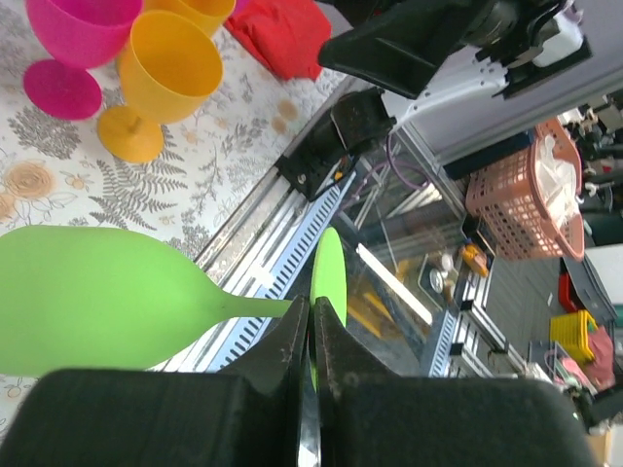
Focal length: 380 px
depth of the spot at pixel <213, 219>: 0.503 metres
the spot at pixel <192, 184> z distance from camera: 0.495 metres
larger camera distance the spot at pixel <80, 258> or the spot at pixel <382, 185>: the spot at pixel <382, 185>
dist the spot at pixel <382, 185> to the spot at pixel <359, 181>: 0.065 metres
the spot at pixel <359, 181>/the spot at pixel <69, 161> farther from lens: the spot at pixel <359, 181>
the spot at pixel <359, 278> camera distance: 0.649 metres
true distance the spot at pixel <359, 278> to the spot at pixel <213, 219>: 0.273 metres
